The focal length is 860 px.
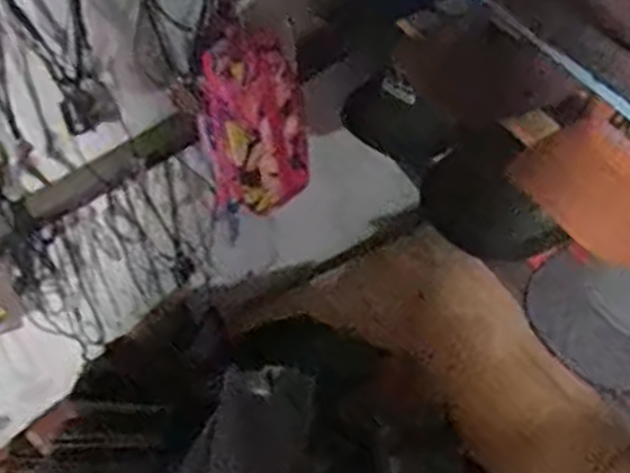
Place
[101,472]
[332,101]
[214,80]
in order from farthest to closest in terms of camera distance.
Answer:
[332,101] → [101,472] → [214,80]

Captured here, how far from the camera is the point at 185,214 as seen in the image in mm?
1038

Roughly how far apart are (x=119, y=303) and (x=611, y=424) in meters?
0.626

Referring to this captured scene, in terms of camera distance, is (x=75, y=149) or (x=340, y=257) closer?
(x=75, y=149)

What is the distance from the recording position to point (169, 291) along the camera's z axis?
3.608ft

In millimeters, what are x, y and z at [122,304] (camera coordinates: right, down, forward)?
(-249, 87, 1115)

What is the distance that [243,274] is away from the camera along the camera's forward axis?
1.228m

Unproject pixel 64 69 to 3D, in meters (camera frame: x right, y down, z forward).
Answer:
(-0.240, -0.160, 0.821)

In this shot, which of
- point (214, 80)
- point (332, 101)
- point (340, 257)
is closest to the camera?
point (214, 80)

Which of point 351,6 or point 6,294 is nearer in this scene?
point 6,294

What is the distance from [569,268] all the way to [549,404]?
295 millimetres

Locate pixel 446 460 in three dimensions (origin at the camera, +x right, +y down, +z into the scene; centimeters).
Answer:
(15.9, 27.1, 105.0)

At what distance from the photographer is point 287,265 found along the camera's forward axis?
1256 millimetres

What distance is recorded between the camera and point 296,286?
1253 mm

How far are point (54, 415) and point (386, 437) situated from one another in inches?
15.55

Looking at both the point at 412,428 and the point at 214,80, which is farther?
the point at 412,428

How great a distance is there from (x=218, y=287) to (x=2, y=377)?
0.996 feet

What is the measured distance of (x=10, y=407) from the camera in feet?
3.689

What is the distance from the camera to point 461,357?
1.175m

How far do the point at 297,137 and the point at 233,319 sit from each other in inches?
14.28

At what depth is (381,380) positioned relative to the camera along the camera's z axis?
103.6 cm

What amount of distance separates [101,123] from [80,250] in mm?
166

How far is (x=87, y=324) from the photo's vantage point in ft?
3.453
